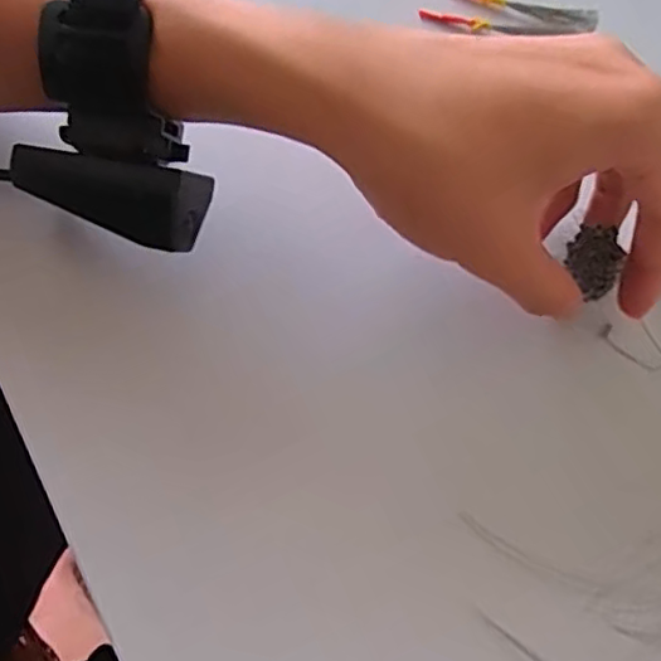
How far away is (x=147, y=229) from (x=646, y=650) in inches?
8.29

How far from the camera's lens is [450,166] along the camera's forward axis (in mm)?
223

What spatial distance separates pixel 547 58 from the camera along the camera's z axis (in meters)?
0.230

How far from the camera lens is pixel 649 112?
22.6 cm

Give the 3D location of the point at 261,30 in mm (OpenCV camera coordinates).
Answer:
(-20, -87, 207)

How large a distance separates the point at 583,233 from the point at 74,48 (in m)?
0.201

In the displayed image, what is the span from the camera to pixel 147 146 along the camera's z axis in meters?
0.246

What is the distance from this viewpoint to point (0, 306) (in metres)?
0.285

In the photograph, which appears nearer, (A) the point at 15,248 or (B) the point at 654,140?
(B) the point at 654,140

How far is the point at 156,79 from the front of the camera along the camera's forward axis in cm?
22.5

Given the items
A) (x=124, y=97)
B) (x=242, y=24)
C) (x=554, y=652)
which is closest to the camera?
(x=242, y=24)

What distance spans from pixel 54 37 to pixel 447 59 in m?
0.121

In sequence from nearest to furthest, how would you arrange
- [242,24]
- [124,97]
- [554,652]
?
[242,24] < [124,97] < [554,652]

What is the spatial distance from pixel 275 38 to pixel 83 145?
0.279ft

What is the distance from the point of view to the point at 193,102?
235 millimetres

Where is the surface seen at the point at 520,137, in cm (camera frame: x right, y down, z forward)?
(5.5, -5.8, 22.3)

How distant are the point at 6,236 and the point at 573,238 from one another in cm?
22.3

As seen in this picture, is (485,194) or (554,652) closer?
(485,194)

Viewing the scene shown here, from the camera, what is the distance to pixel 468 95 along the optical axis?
22.2 centimetres

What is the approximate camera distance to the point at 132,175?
24.8 cm

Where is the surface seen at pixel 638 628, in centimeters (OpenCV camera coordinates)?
(9.7, 9.3, 27.5)
